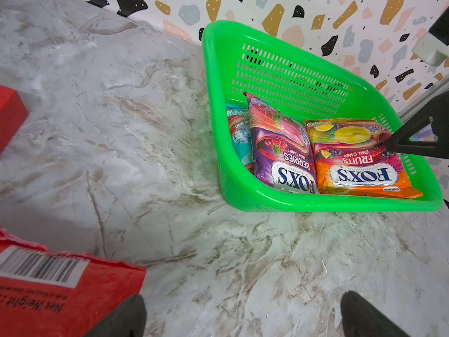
1. Are my finger tips less than 10 cm off from the orange-yellow candy bag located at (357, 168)? Answer yes or no.
No.
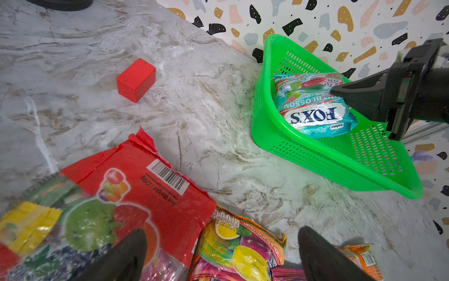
2. Are my finger tips less than 52 cm off from the basket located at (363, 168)? Answer yes or no.
Yes.
